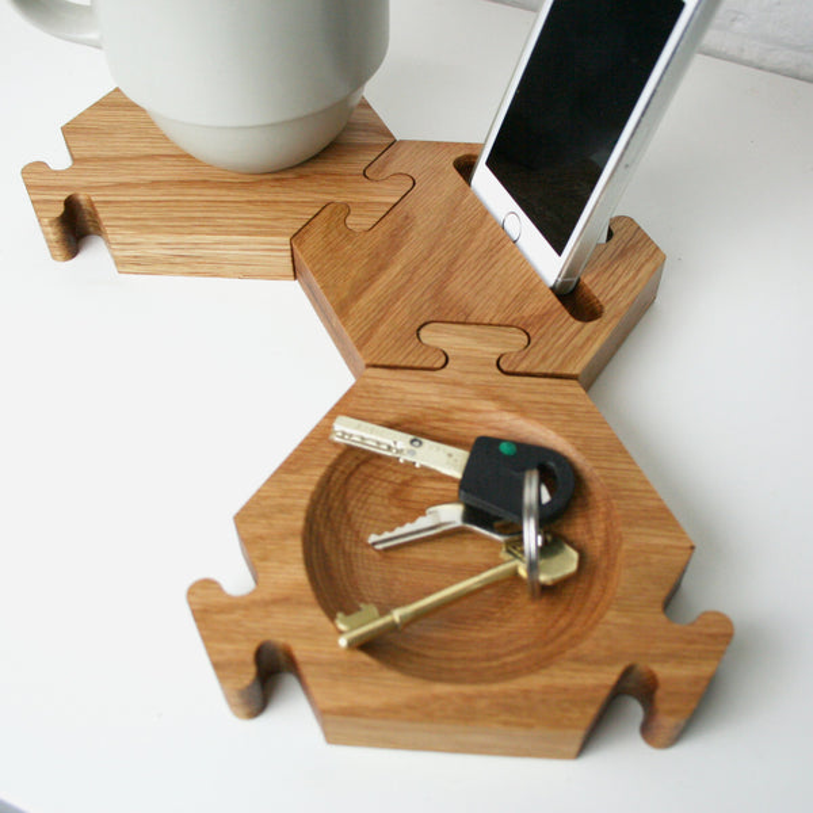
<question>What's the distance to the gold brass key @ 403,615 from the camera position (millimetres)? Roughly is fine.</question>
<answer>approximately 382 mm</answer>
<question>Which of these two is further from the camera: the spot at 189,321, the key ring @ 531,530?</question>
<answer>the spot at 189,321</answer>
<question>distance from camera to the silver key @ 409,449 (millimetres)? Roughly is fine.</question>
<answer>approximately 422 mm</answer>
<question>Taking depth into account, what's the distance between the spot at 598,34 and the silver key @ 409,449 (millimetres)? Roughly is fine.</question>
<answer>approximately 142 mm</answer>
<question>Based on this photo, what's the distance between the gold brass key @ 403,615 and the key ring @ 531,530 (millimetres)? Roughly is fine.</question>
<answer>approximately 41 mm</answer>
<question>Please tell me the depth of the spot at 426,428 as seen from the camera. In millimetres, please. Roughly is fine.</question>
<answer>approximately 434 mm</answer>
